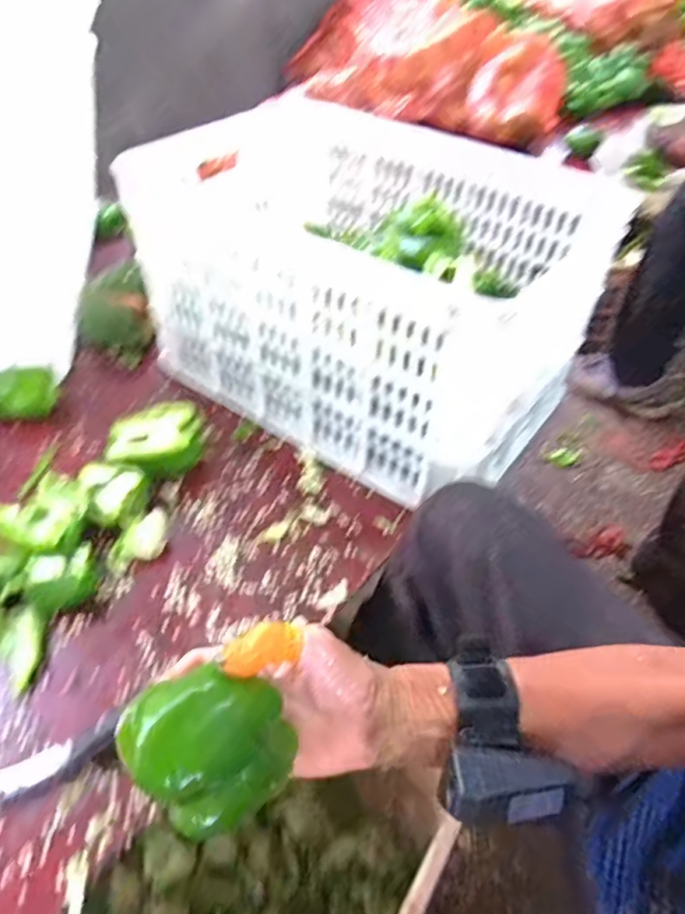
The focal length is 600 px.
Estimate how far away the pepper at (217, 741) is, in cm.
30.8
